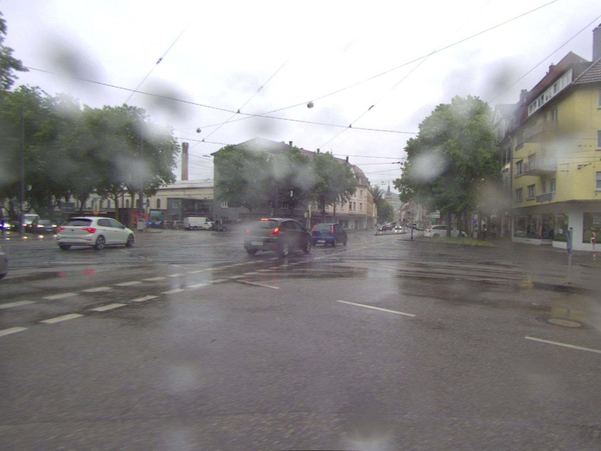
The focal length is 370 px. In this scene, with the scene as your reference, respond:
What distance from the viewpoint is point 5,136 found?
58771 millimetres

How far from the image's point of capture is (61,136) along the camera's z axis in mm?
57597

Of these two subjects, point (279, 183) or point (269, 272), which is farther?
point (279, 183)

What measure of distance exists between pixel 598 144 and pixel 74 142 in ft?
203

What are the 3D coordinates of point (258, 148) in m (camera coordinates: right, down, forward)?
(-6.75, -12.00, 60.60)

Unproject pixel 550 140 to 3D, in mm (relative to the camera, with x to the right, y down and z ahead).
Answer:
(18722, -6107, 26828)

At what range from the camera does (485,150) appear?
34.0 m

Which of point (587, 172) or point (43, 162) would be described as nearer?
point (587, 172)

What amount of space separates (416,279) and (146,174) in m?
65.1

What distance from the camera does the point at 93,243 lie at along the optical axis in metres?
16.5

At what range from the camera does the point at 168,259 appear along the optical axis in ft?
41.0

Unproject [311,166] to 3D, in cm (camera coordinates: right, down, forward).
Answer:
(208, -1006, 6574)

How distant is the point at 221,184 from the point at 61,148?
82.5 ft

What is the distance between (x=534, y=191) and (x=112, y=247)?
109 feet

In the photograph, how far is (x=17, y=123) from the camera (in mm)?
58452

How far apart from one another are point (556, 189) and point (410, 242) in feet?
139

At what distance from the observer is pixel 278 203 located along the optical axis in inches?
2862

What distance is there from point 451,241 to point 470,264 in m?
18.1

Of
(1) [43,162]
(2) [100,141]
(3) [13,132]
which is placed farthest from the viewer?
(3) [13,132]

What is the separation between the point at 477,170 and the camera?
3405cm

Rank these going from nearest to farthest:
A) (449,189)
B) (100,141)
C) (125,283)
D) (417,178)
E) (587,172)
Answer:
(125,283), (587,172), (449,189), (417,178), (100,141)

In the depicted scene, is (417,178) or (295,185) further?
(295,185)

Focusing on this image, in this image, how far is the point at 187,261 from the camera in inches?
492
